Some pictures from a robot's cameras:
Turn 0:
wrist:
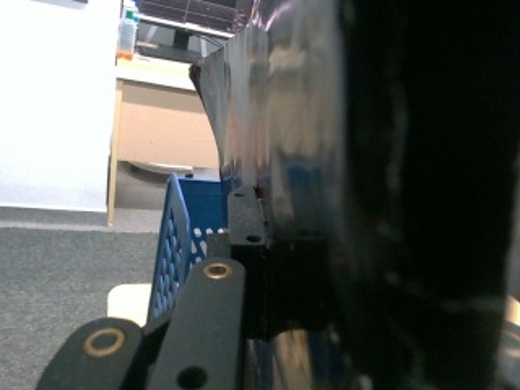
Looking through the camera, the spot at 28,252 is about 133 cm away.
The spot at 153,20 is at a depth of 166 cm.
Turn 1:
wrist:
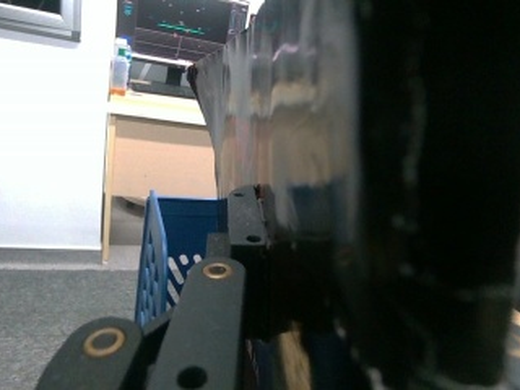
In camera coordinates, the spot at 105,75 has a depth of 127 cm.
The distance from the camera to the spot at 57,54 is 118 cm.
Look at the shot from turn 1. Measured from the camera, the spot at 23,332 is 113 cm away.
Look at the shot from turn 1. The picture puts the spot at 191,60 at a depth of 178 cm.
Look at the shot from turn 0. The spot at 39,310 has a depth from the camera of 112 cm.
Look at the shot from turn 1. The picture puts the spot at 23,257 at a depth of 142 cm.
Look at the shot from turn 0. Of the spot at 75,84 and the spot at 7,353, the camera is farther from the spot at 75,84.
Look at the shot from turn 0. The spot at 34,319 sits 109 cm from the camera.
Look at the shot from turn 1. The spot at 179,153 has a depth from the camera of 150 cm.
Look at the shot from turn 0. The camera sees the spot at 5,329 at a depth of 103 cm.
